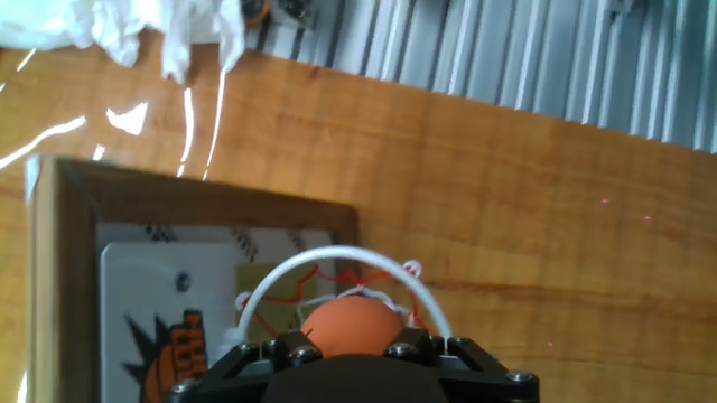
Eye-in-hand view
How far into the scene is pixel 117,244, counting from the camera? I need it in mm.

256 mm

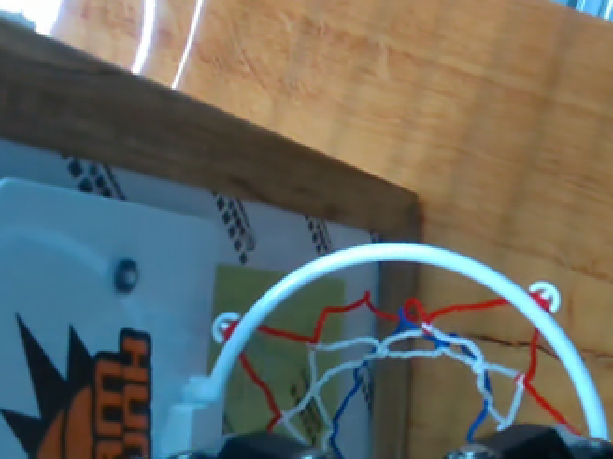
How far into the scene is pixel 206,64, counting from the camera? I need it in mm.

531 mm

